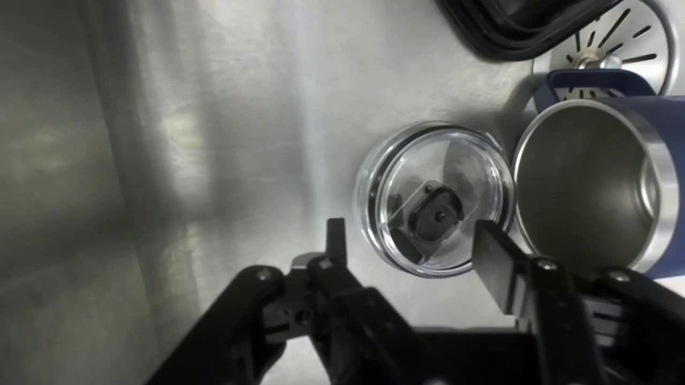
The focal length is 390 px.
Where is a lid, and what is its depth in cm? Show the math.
Location: (417, 202)
Opposite edges: (435, 123), (435, 276)
Apparent size = 276 - 123 = 153 px
Actual size ~ 8.0 cm
Depth = focal length * actual size / apparent size = 390 * 8.0 / 153 = 20.4 cm
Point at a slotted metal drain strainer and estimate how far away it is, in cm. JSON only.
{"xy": [622, 41], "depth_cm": 23.6}
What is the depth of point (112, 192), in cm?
18.5
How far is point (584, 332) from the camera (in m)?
0.086
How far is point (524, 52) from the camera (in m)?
0.208
